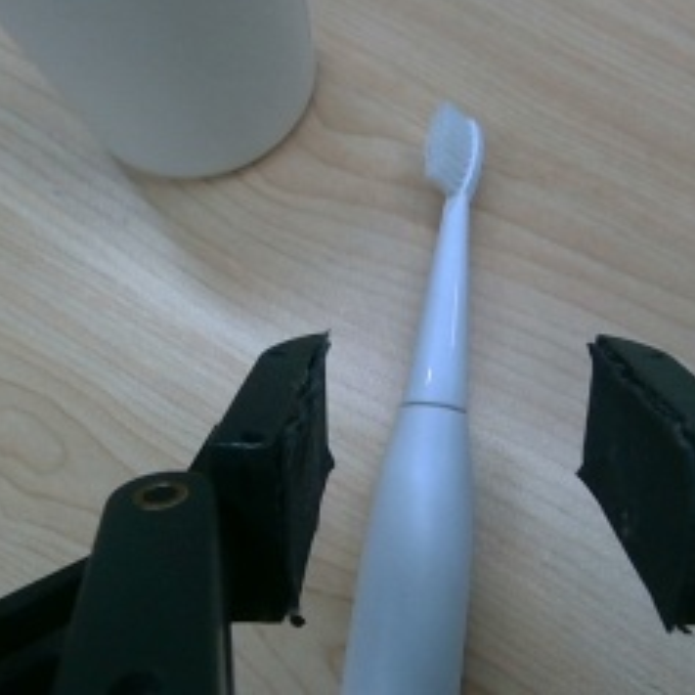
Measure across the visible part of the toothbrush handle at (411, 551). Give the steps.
Physical size ≈ 2.4 cm
Endpoints: (363, 547), (471, 556)
Size in pixels = √((471 - 363)² + (556 - 547)²) = 108 px
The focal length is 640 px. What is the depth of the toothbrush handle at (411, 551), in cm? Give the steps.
Distance = focal length × physical size / size in pixels = 640 × 2.4 / 108 = 14.2 cm
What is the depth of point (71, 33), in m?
0.125
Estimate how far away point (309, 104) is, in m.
0.191
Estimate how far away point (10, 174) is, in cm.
18.6
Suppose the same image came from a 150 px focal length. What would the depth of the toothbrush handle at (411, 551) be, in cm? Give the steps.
Distance = focal length × physical size / size in pixels = 150 × 2.4 / 108 = 3.3 cm
